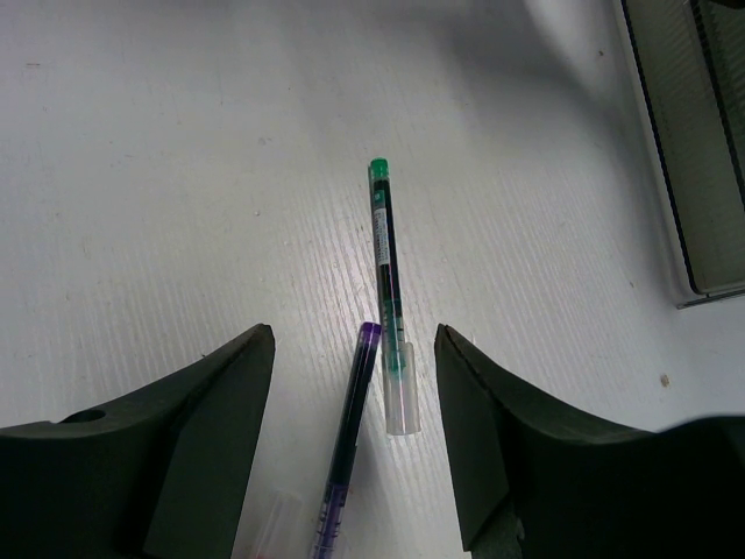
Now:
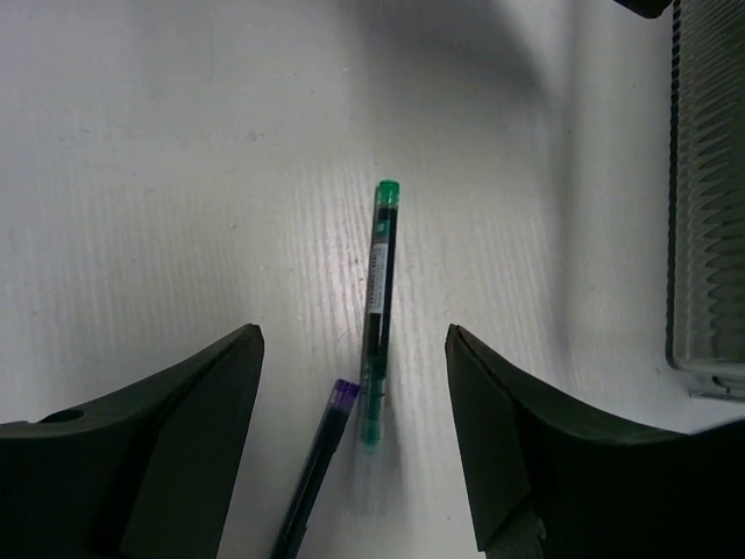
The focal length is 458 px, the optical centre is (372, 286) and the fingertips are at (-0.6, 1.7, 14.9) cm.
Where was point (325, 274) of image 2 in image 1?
[338, 241]
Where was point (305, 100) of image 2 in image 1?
[300, 107]
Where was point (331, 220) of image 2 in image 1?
[336, 198]
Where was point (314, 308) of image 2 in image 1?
[333, 269]
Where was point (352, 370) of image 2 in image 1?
[372, 315]
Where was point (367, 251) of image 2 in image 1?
[369, 218]
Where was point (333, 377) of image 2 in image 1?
[358, 323]
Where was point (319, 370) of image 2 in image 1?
[345, 319]
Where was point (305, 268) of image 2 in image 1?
[321, 239]
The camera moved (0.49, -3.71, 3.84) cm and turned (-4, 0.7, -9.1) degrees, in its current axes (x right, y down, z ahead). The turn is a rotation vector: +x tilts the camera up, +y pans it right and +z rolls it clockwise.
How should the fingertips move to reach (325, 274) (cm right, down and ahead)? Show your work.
Same point in image 1: (338, 241)
Lens distortion: small
Corrected for the turn = (338, 241) rotated by (4, -0.7, 9.1) degrees = (342, 203)
Shift in y = 203 - 274 = -71 px
Pixels from centre = 203 - 286 = -83 px
Depth = (focal length * move down - pixels from centre * move ahead) / shift = (458 * (-3.71) - (-83) * 3.84) / (-71) = (-1699.18 - (-318.72)) / (-71) = -1380.46 / (-71) = 19.4 cm
Right of the camera = (x - centre x) * depth / focal length = (325 - 372) * 19.4 / 458 = -2.0 cm
Down from the camera = (y - centre y) * depth / focal length = (274 - 286) * 19.4 / 458 = -0.5 cm
From the fingertips = (right, down, depth) - fingertips = (-2.0, -0.5, 19.4) - (-0.6, 1.7, 14.9) = (-1.4, -2.2, 4.5) cm
Would closing now pinch that exact spot? no
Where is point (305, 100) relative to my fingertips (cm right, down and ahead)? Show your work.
Same point in image 1: (300, 107)
Lens distortion: small
Corrected for the turn = (300, 107) rotated by (4, -0.7, 9.1) degrees = (325, 59)
Shift in y = 59 - 100 = -41 px
Pixels from centre = 59 - 286 = -227 px
Depth = (focal length * move down - pixels from centre * move ahead) / shift = (458 * (-3.71) - (-227) * 3.84) / (-41) = (-1699.18 - (-871.68)) / (-41) = -827.5 / (-41) = 20.2 cm
Right of the camera = (x - centre x) * depth / focal length = (305 - 372) * 20.2 / 458 = -3.0 cm
Down from the camera = (y - centre y) * depth / focal length = (100 - 286) * 20.2 / 458 = -8.2 cm
From the fingertips = (right, down, depth) - fingertips = (-3.0, -8.2, 20.2) - (-0.6, 1.7, 14.9) = (-2.4, -9.9, 5.3) cm
Would closing now pinch that exact spot? no
